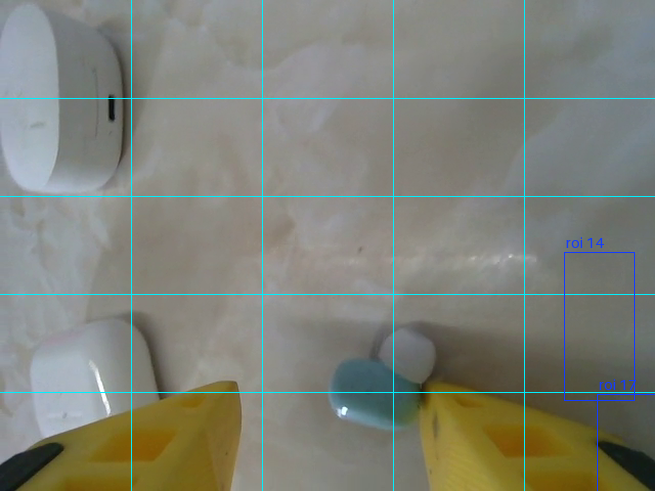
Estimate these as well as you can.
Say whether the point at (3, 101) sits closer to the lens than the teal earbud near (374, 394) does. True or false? False
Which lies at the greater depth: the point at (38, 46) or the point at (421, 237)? The point at (38, 46)
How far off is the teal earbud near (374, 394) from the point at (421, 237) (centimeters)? 3.6 cm
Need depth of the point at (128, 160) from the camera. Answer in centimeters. 14.4 cm
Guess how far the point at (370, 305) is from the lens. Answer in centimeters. 10.0 cm
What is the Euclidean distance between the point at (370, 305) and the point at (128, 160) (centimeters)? 10.5 cm
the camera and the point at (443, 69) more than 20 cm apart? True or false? False
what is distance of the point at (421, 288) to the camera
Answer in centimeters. 9.3 cm
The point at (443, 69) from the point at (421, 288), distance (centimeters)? 4.9 cm
